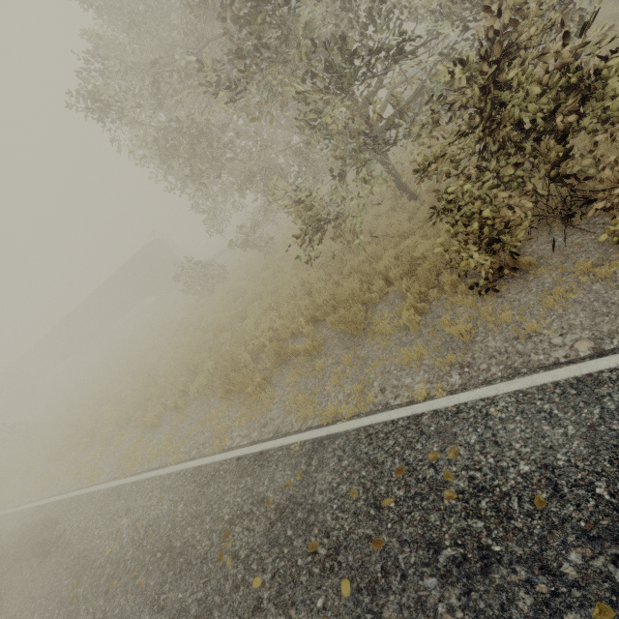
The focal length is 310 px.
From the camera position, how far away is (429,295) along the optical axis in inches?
249

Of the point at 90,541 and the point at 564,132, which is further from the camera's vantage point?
the point at 90,541

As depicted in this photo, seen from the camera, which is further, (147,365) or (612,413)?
(147,365)

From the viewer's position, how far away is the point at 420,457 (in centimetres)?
375

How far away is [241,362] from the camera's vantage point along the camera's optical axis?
30.9 ft

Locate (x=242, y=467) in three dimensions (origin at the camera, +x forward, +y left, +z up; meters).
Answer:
(5.66, 1.23, -2.89)

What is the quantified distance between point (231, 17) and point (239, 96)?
1410 millimetres

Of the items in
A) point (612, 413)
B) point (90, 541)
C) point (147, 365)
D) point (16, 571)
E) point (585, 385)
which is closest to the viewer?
point (612, 413)

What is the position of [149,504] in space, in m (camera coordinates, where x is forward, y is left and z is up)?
(6.57, 3.40, -4.13)

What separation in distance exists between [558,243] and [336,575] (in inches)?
232

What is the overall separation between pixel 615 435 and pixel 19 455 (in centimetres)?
2713

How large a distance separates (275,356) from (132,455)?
5.69 metres

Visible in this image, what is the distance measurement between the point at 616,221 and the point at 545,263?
0.98m

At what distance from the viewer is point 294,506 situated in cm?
431

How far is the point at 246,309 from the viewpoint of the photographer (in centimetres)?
1244

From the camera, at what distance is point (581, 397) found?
3203 millimetres

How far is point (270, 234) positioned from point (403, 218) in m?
15.4

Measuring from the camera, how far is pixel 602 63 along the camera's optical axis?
145 inches

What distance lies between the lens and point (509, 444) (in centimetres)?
327

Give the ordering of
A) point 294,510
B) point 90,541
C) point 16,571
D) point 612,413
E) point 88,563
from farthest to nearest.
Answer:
point 16,571 > point 90,541 > point 88,563 > point 294,510 > point 612,413

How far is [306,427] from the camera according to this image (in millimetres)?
5613

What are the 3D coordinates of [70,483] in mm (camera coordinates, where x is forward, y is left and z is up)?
(10969, 8484, -6153)

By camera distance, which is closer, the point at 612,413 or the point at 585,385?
the point at 612,413
